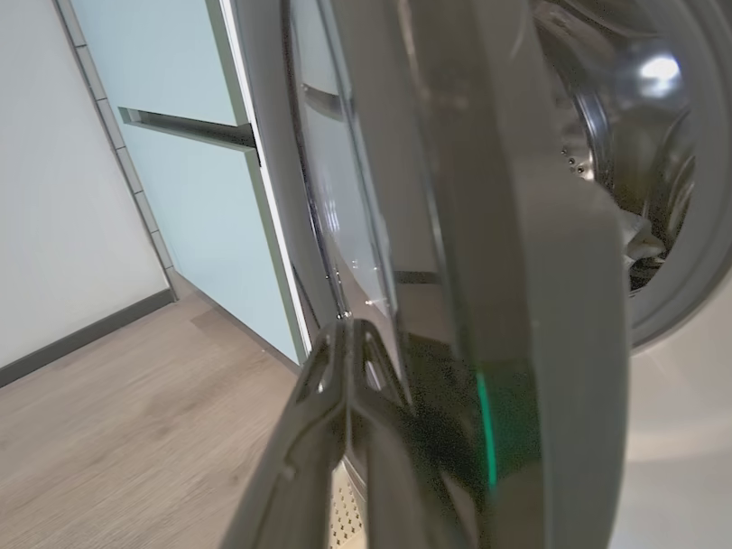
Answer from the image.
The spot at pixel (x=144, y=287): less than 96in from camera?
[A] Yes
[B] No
A
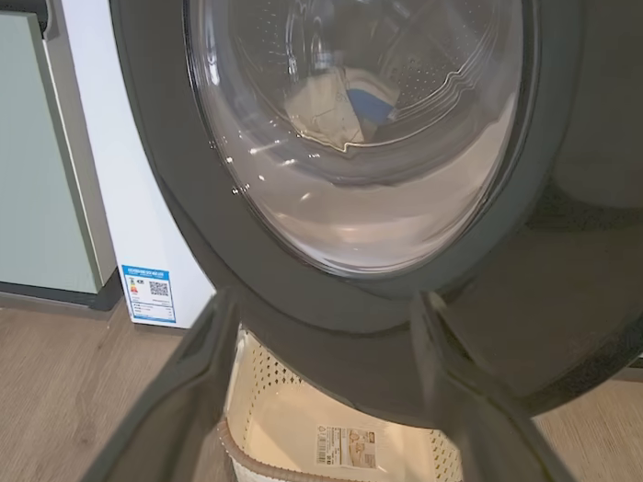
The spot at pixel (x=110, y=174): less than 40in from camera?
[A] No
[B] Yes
B
